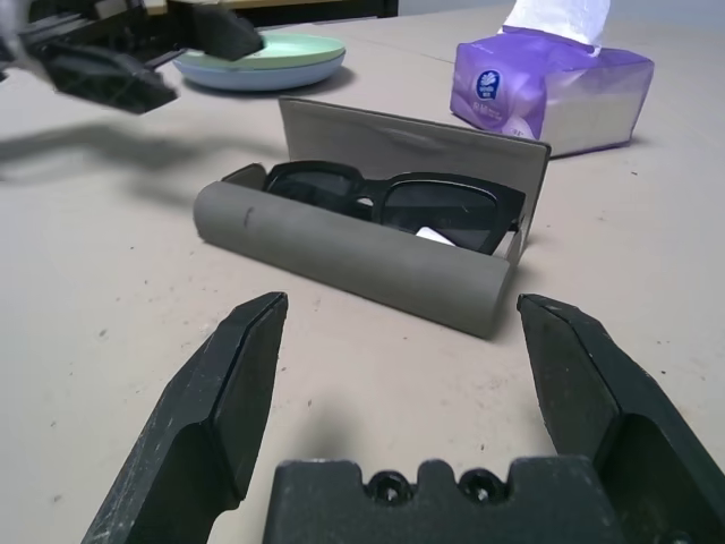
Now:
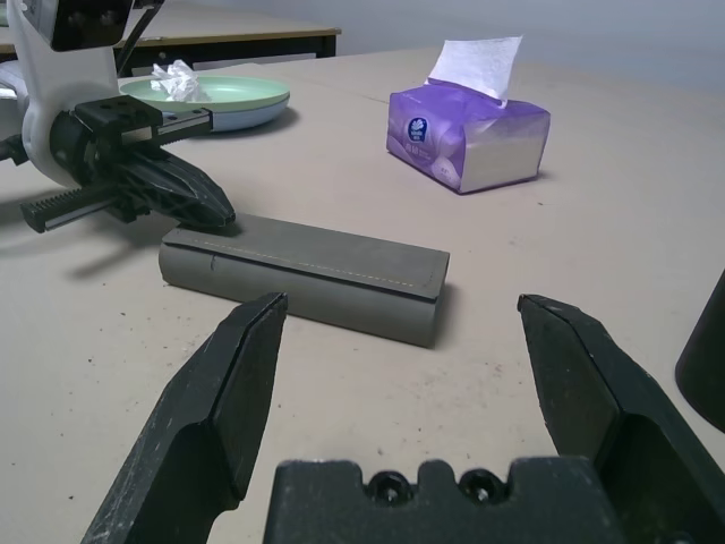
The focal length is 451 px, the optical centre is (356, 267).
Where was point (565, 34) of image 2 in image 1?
out of view
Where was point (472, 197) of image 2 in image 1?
[552, 164]
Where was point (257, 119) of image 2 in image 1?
[309, 77]
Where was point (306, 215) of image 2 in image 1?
hidden
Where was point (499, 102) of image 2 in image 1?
[590, 49]
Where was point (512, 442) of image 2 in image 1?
hidden
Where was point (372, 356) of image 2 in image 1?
[424, 346]
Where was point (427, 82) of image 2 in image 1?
[502, 30]
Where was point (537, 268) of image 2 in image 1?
[631, 248]
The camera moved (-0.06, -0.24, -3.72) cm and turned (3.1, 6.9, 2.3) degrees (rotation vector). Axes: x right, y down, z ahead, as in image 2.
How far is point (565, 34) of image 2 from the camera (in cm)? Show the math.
Same point in image 1: out of view, so can't triangulate
Depth ≈ 132.2 cm
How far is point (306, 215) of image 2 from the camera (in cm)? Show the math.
Same point in image 1: hidden, so can't triangulate
Depth ≈ 33.1 cm
